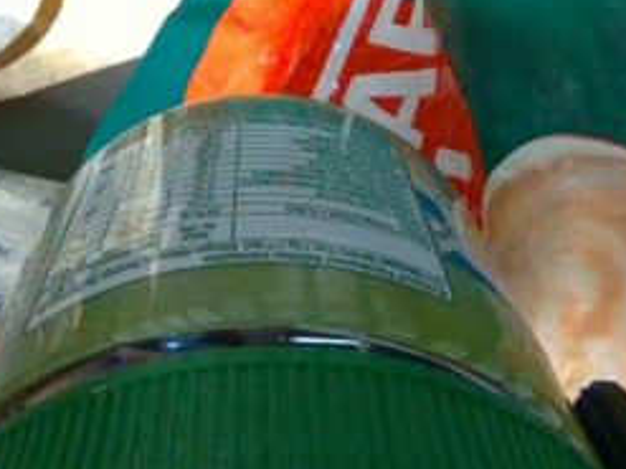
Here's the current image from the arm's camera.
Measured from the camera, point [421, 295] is 3 inches away.
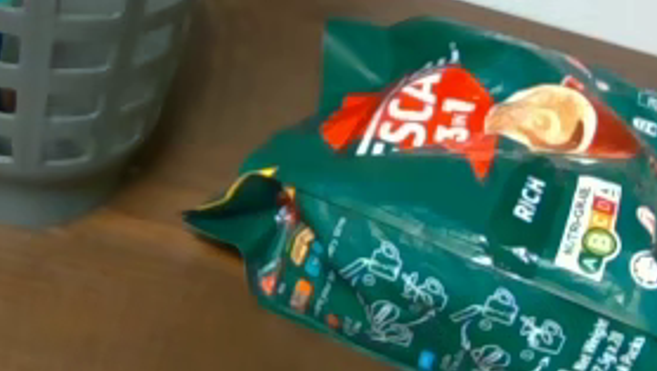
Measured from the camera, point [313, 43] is 20 inches away.
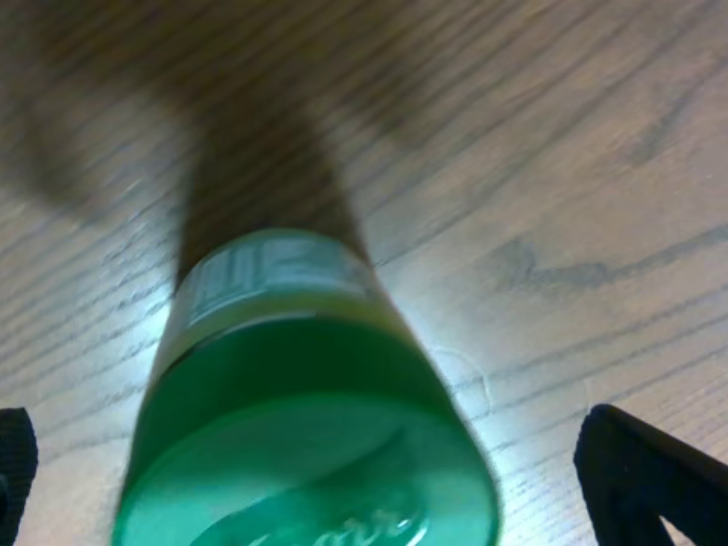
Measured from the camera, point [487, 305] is 7 inches away.
